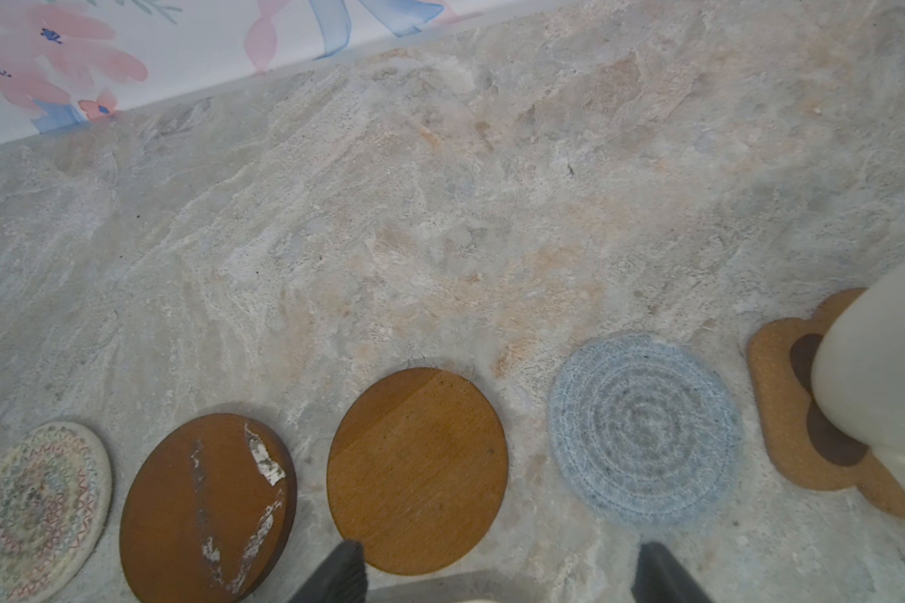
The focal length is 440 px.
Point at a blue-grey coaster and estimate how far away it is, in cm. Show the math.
Pixel: (645, 429)
Edge pixels: (578, 494), (706, 366)
Span in pixels = sqrt((706 - 578)**2 + (494 - 366)**2) = 181 px
True span ~ 10.3 cm
Distance = focal length * true span / span in pixels = 440 * 10.3 / 181 = 25.0 cm
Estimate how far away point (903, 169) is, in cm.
28.7
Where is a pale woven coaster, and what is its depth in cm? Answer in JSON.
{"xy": [35, 513], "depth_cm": 28.6}
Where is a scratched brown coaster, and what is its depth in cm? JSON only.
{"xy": [205, 513], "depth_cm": 26.5}
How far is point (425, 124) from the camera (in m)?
0.36
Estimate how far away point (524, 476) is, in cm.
25.8
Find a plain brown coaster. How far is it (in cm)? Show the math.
Pixel: (417, 470)
Edge pixels: (352, 405), (483, 536)
Span in pixels = sqrt((483 - 352)**2 + (536 - 405)**2) = 185 px
True span ~ 10.7 cm
Distance = focal length * true span / span in pixels = 440 * 10.7 / 185 = 25.4 cm
